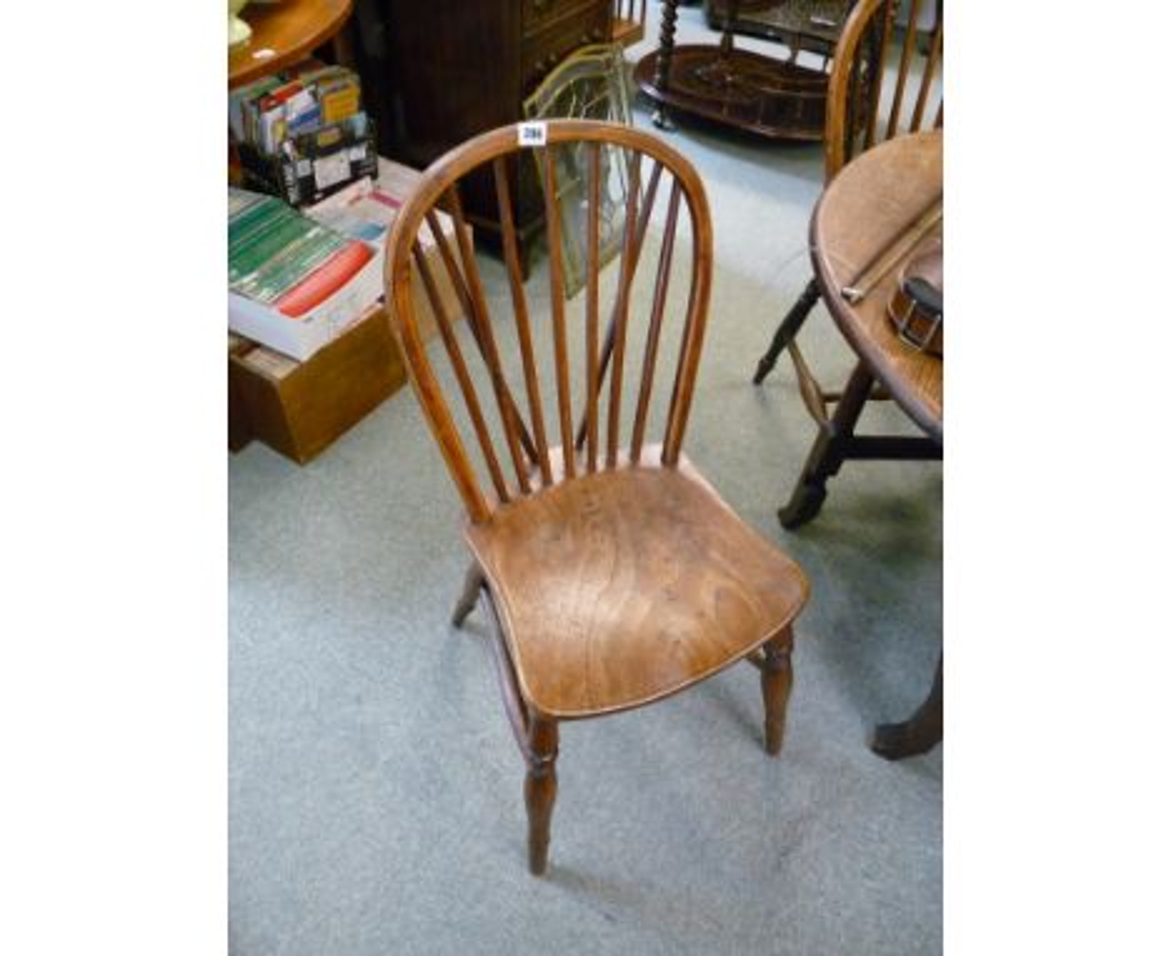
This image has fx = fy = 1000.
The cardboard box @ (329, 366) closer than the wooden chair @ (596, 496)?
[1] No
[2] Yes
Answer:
1
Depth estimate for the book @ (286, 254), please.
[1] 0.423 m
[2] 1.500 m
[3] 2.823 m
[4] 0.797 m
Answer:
2
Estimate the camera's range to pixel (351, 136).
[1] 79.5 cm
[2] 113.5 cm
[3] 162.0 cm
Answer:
3
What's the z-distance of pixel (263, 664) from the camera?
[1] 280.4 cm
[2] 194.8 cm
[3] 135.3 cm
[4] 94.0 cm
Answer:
3
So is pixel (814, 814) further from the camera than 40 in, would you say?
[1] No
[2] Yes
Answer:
2
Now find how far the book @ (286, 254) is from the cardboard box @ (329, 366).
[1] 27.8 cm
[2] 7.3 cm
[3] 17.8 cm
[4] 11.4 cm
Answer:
3
